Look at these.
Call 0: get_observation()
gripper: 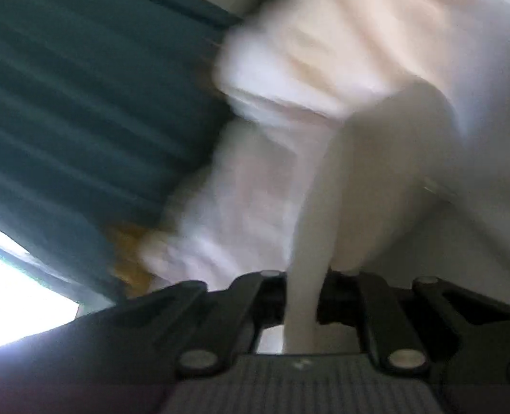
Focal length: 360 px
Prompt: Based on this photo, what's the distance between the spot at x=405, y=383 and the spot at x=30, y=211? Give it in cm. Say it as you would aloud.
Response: one hundred sixty-two centimetres

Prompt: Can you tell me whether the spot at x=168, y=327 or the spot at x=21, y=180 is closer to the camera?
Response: the spot at x=168, y=327

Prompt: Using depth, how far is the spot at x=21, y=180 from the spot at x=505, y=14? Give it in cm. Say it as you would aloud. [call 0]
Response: one hundred sixty-five centimetres

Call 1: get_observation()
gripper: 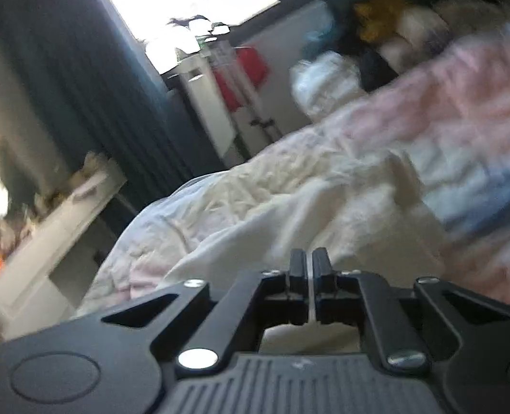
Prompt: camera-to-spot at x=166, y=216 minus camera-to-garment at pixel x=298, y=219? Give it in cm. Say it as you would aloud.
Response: forty-six centimetres

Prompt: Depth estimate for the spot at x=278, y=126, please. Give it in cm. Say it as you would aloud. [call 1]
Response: one hundred sixty-one centimetres

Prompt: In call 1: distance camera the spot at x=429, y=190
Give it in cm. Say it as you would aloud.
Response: thirty-nine centimetres

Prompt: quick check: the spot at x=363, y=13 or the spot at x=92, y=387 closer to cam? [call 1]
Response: the spot at x=92, y=387

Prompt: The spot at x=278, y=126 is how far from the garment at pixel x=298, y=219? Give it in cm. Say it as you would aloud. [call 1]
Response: one hundred thirty-five centimetres

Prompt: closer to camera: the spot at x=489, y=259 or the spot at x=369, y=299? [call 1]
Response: the spot at x=369, y=299

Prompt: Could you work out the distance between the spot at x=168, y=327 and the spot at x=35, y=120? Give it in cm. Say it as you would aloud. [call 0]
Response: one hundred sixty-four centimetres

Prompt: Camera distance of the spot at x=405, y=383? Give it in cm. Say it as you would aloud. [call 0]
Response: five centimetres

